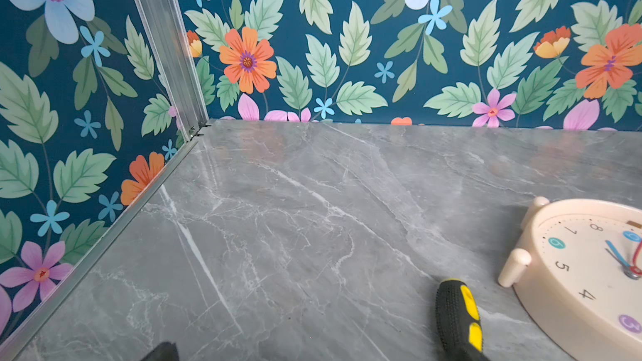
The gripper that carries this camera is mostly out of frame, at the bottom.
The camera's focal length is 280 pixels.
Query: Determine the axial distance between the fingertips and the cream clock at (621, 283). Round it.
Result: 7 cm
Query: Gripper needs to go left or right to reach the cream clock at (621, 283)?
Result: right
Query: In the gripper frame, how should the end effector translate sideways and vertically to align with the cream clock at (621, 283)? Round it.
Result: right: 20 cm / down: 4 cm
